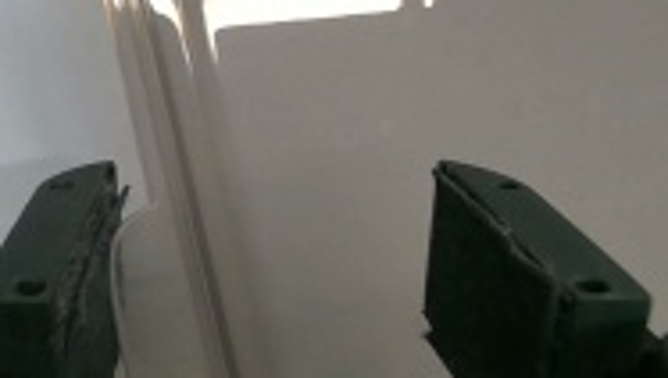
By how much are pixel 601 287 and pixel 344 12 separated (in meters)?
0.089

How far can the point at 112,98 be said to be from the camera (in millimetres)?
110

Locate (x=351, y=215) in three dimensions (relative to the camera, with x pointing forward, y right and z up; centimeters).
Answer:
(12.2, 0.2, -0.4)

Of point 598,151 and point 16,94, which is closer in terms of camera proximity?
point 16,94

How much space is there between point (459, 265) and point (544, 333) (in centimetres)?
1.8

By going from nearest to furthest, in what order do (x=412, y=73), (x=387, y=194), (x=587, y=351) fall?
1. (x=587, y=351)
2. (x=387, y=194)
3. (x=412, y=73)

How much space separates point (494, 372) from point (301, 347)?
31 mm

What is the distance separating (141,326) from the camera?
0.311 feet

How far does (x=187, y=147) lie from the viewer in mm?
112

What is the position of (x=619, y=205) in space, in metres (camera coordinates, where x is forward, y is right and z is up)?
(0.167, 0.056, -0.003)

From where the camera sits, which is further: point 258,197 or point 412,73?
point 412,73

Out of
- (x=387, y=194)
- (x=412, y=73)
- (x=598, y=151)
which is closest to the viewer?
(x=387, y=194)

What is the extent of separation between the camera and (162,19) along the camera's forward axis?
0.404ft

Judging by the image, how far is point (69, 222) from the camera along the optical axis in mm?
77

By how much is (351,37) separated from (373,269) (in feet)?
0.161

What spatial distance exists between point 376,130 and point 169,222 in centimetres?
4.7

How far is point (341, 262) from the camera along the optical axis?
0.116 metres

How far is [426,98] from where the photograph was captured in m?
0.149

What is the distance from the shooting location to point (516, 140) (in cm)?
15.9

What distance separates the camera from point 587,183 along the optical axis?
0.540ft

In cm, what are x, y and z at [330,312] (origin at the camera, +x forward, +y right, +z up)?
(11.0, -0.1, -1.7)

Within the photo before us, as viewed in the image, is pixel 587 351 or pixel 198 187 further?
pixel 198 187

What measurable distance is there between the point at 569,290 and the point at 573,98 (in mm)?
111
